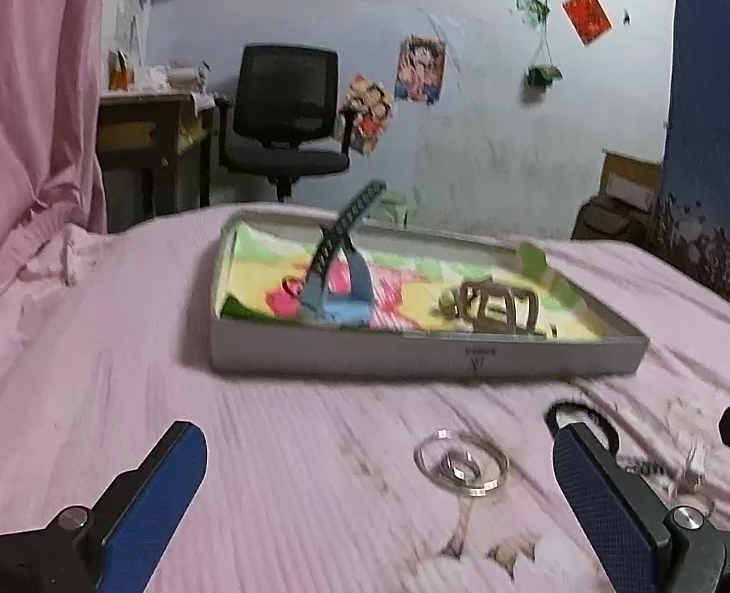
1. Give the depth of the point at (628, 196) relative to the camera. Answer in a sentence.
The point at (628, 196) is at a depth of 4.9 feet.
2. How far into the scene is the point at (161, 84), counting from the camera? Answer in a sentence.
Seen from the camera, the point at (161, 84) lies at a depth of 4.3 feet.
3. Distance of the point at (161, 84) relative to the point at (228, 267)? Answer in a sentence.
The distance separating the point at (228, 267) and the point at (161, 84) is roughly 4.5 feet.
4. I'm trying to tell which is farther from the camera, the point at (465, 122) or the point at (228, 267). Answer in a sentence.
As for the point at (465, 122) and the point at (228, 267), the farther away is the point at (465, 122).
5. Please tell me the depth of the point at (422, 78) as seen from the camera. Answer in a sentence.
The estimated depth of the point at (422, 78) from the camera is 6.6 feet.
